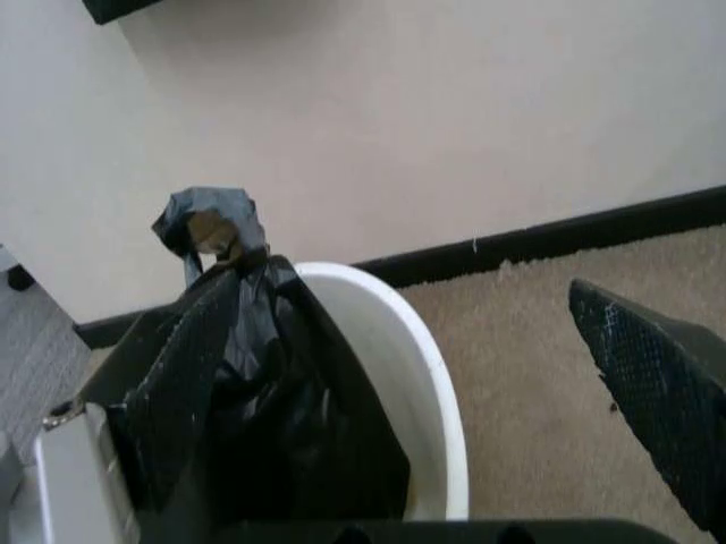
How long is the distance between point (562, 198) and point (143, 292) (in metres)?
0.724

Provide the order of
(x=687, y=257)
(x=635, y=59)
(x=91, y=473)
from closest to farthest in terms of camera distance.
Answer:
(x=91, y=473), (x=635, y=59), (x=687, y=257)

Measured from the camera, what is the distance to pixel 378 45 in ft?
1.400

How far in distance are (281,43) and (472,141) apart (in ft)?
0.842

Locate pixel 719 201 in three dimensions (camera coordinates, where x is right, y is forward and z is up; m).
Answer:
(0.508, 0.510, 0.076)

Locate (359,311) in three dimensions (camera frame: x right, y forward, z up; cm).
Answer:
(0.2, 30.1, -2.3)

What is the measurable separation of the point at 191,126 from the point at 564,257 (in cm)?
56.8

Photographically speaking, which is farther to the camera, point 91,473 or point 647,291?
point 647,291

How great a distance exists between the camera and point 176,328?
84mm

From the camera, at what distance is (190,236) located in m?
0.312

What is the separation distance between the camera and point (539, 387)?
0.486 meters

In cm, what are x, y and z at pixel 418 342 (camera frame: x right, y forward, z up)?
(3.9, 23.6, -3.3)

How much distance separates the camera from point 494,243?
1.880 ft

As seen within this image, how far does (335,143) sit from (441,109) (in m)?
0.143

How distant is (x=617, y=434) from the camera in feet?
1.408

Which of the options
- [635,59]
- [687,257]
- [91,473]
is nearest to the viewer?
[91,473]

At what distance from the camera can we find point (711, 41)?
404mm

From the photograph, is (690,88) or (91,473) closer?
(91,473)

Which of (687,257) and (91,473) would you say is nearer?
(91,473)

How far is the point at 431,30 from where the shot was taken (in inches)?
16.28

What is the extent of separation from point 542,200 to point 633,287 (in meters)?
0.157

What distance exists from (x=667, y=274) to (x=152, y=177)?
752mm

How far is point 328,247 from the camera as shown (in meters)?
0.608
